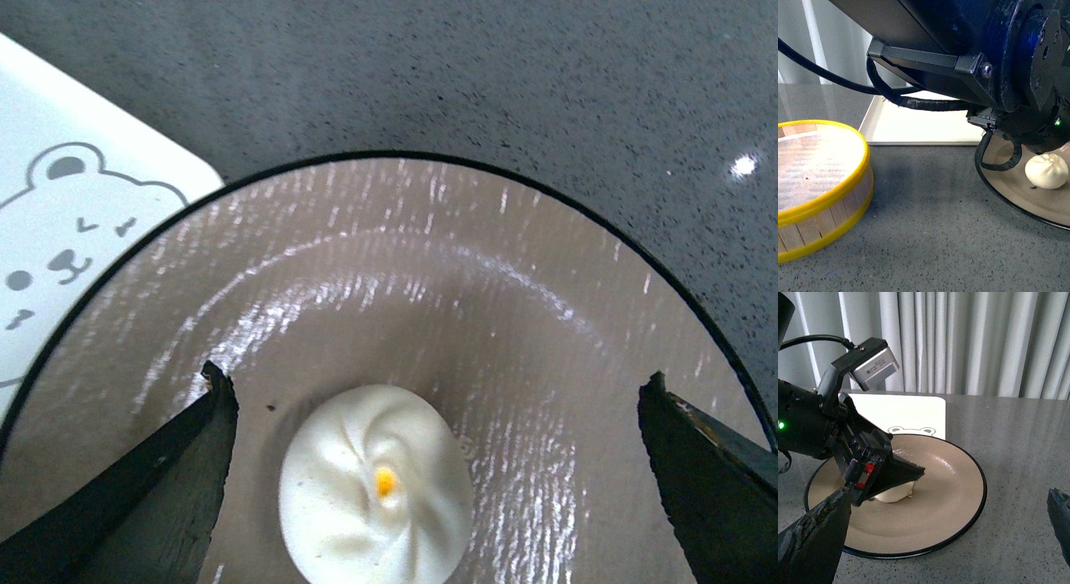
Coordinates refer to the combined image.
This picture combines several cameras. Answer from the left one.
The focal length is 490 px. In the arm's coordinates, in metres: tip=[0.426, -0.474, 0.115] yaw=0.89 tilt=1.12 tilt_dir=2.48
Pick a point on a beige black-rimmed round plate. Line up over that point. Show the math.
Beige black-rimmed round plate: at (484, 269)
Going straight down, the gripper lands at: (422, 450)
Error right in the picture ≈ 0.025 m
Error up in the picture ≈ 0.071 m
Picture right, in the arm's axes = (cos(yaw), sin(yaw)) = (cos(0.89), sin(0.89)) = (0.629, 0.777)
Picture up, in the arm's axes = (-sin(yaw), cos(yaw)) = (-0.777, 0.629)
Move = error right · picture right + error up · picture up = 0.025 · (0.629, 0.777) + 0.071 · (-0.777, 0.629) = (-0.039, 0.064) m
Goal = tip + move = (0.426, -0.474) + (-0.039, 0.064) = (0.387, -0.410) m
Distance to move = √((-0.039)² + 0.064²) = 0.075 m
Lined up before moving (within 0.02 m)? 0.075 ≥ 0.02, so no
